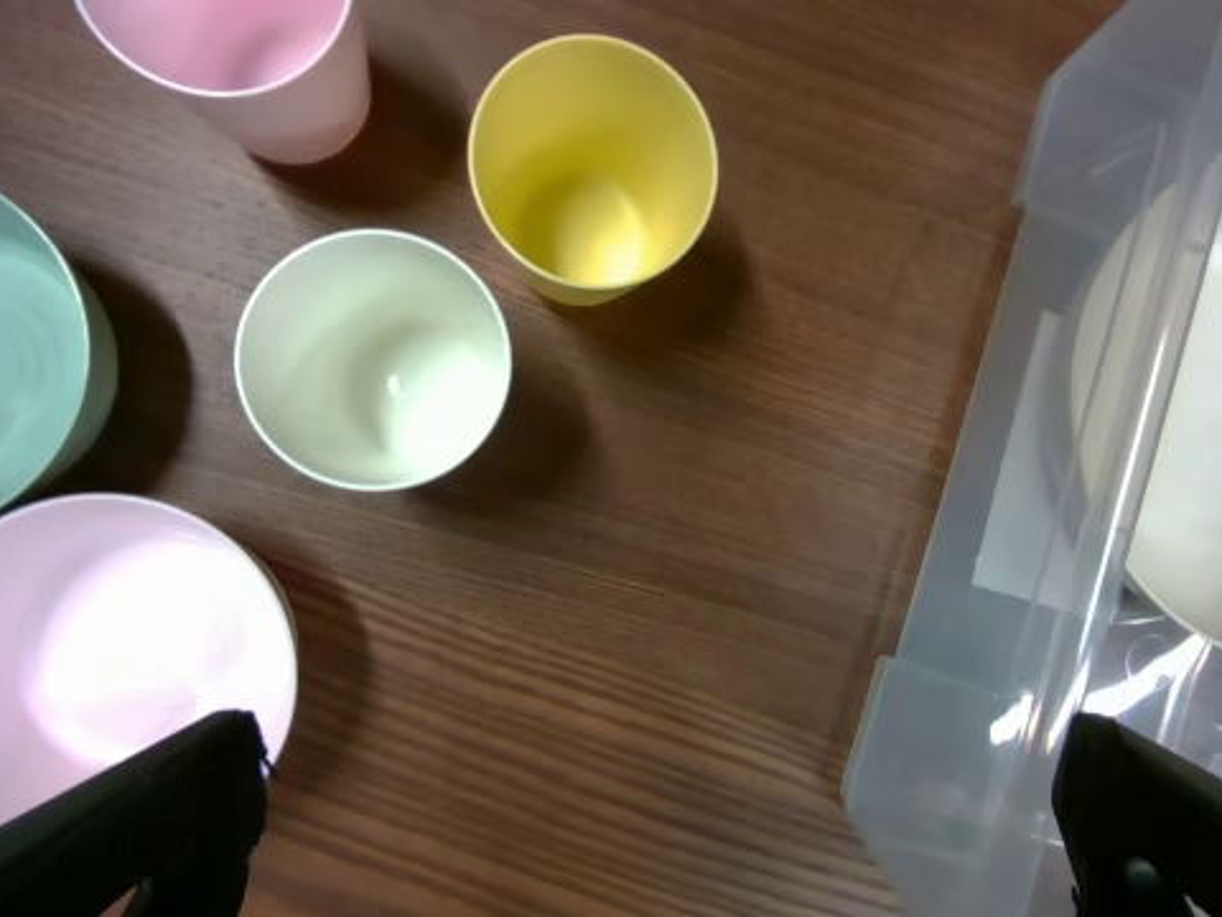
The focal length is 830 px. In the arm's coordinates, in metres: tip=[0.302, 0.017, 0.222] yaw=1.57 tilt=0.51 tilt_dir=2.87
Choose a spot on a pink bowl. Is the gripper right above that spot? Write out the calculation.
Pink bowl: pixel (95, 627)
Going straight down, the gripper lands at: (574, 562)
Error right in the image ≈ -0.177 m
Error up in the image ≈ -0.024 m
Image right, in the arm's axes = (cos(yaw), sin(yaw)) = (cos(1.57), sin(1.57)) = (0.001, 1.000)
Image up, in the arm's axes = (-sin(yaw), cos(yaw)) = (-1.000, 0.001)
Move = error right * image right + error up * image up = -0.177 * (0.001, 1.000) + (-0.024) * (-1.000, 0.001) = (0.024, -0.177) m
Target = tip + move = (0.302, 0.017) + (0.024, -0.177) = (0.326, -0.160) m
Distance to move = sqrt(0.024^2 + (-0.177)^2) = 0.179 m
Lined up (within 0.02 m)? 0.179 >= 0.02, so no
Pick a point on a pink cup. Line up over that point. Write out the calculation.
Pink cup: pixel (260, 62)
Going straight down, the gripper lands at: (574, 562)
Error right in the image ≈ -0.123 m
Error up in the image ≈ 0.192 m
Image right, in the arm's axes = (cos(yaw), sin(yaw)) = (cos(1.57), sin(1.57)) = (0.001, 1.000)
Image up, in the arm's axes = (-sin(yaw), cos(yaw)) = (-1.000, 0.001)
Move = error right * image right + error up * image up = -0.123 * (0.001, 1.000) + 0.192 * (-1.000, 0.001) = (-0.192, -0.123) m
Target = tip + move = (0.302, 0.017) + (-0.192, -0.123) = (0.110, -0.106) m
Distance to move = sqrt((-0.192)^2 + (-0.123)^2) = 0.228 m
Lined up to begin with (within 0.02 m)? 0.228 >= 0.02, so no
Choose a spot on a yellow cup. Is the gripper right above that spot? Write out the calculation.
Yellow cup: pixel (594, 141)
Going straight down, the gripper lands at: (574, 562)
Error right in the image ≈ 0.004 m
Error up in the image ≈ 0.159 m
Image right, in the arm's axes = (cos(yaw), sin(yaw)) = (cos(1.57), sin(1.57)) = (0.001, 1.000)
Image up, in the arm's axes = (-sin(yaw), cos(yaw)) = (-1.000, 0.001)
Move = error right * image right + error up * image up = 0.004 * (0.001, 1.000) + 0.159 * (-1.000, 0.001) = (-0.159, 0.004) m
Target = tip + move = (0.302, 0.017) + (-0.159, 0.004) = (0.143, 0.021) m
Distance to move = sqrt((-0.159)^2 + 0.004^2) = 0.159 m
Lined up (within 0.02 m)? 0.159 >= 0.02, so no
